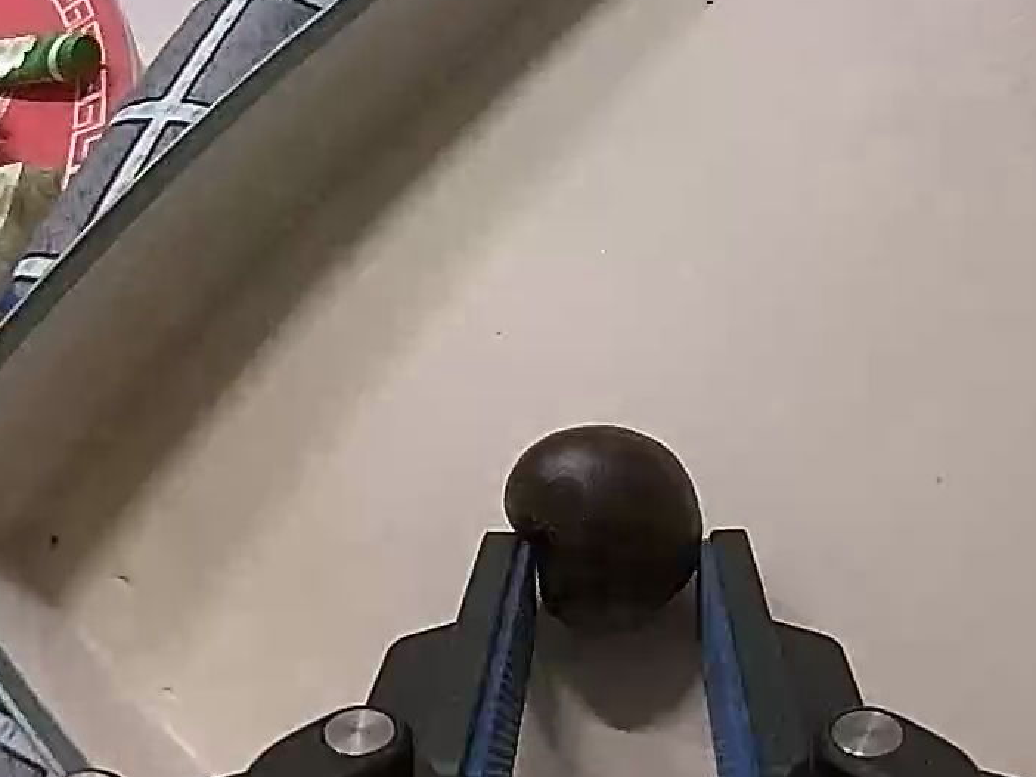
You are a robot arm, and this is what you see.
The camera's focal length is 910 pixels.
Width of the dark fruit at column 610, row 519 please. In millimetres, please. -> I'd put it at 22mm.
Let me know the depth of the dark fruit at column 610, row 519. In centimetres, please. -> About 11cm.
